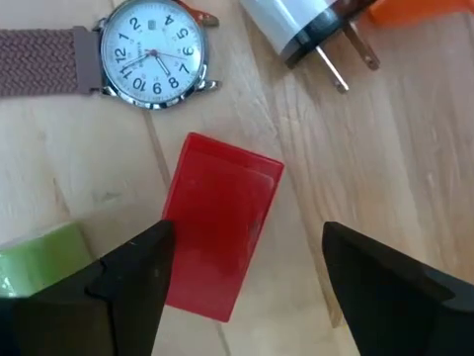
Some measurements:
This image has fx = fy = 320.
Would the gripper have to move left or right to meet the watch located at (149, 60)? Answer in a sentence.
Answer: It's left for the watch located at (149, 60).
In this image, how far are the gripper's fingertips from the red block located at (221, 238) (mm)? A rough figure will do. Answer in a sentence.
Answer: I estimate 10 mm.
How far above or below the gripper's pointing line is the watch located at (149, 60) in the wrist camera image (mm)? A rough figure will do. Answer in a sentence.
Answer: The watch located at (149, 60) is 55 mm up.
